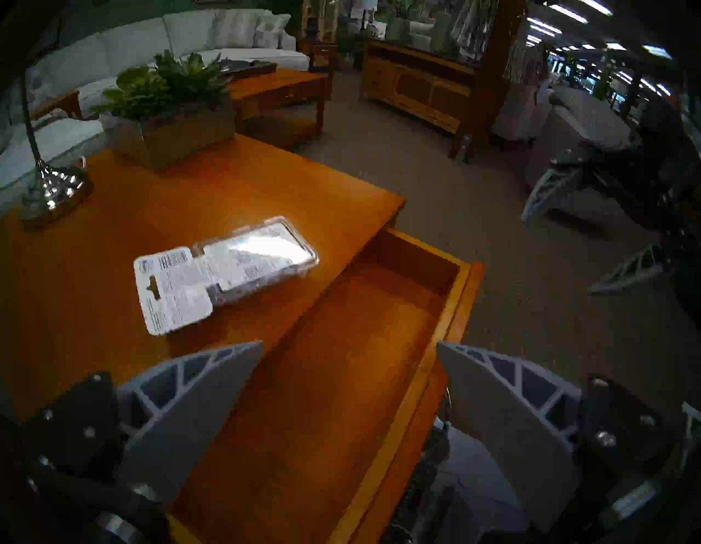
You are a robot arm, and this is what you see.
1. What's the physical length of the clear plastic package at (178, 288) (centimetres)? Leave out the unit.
17.5
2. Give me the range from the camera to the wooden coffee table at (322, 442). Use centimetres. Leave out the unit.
27.8
